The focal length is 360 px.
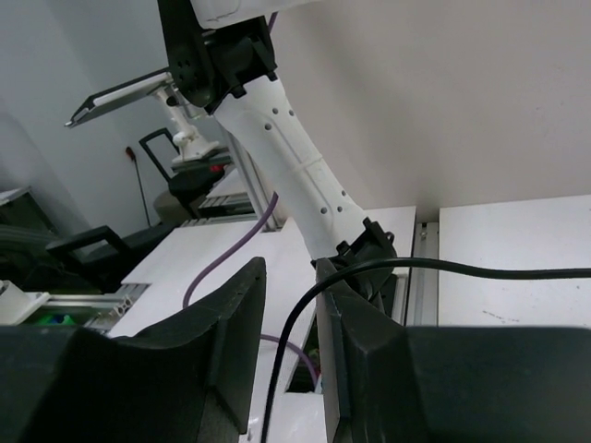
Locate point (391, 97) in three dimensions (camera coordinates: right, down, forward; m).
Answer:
(0.142, -0.195, 0.580)

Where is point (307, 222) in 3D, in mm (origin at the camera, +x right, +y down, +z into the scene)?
(4, 4, 388)

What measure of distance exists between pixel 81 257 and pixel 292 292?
2.770ft

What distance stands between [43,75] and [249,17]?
248.5cm

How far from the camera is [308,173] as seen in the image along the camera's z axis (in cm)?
37.3

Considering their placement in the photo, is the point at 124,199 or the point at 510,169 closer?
the point at 510,169

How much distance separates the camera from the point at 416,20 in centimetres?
50.9

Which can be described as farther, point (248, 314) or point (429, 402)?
point (248, 314)

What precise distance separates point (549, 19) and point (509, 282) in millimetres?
350

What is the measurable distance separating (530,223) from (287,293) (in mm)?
396

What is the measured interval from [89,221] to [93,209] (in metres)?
0.083

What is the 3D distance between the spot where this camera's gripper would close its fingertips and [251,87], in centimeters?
25.1

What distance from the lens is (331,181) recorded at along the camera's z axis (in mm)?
387

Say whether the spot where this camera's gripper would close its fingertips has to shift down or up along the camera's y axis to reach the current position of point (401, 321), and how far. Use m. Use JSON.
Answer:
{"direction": "down", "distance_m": 0.118}

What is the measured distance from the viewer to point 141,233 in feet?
3.919

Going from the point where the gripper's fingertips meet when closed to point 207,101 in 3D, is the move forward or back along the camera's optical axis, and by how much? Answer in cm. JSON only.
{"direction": "forward", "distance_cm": 19.7}

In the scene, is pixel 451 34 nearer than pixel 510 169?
Yes

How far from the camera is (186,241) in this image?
858 mm

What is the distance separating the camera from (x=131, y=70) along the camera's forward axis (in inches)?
88.18

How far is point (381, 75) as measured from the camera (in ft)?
1.852

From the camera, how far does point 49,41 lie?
213.8 cm

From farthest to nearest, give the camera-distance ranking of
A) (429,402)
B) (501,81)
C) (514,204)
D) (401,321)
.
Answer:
(514,204)
(501,81)
(401,321)
(429,402)

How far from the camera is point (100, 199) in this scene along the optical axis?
2474 mm

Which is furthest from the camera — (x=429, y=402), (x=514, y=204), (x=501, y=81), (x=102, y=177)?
(x=102, y=177)

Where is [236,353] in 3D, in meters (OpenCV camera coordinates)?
(-0.016, 0.032, 0.087)

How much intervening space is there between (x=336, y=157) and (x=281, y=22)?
0.796ft

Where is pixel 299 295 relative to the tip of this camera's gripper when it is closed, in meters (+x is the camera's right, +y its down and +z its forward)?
(0.000, 0.102, 0.423)
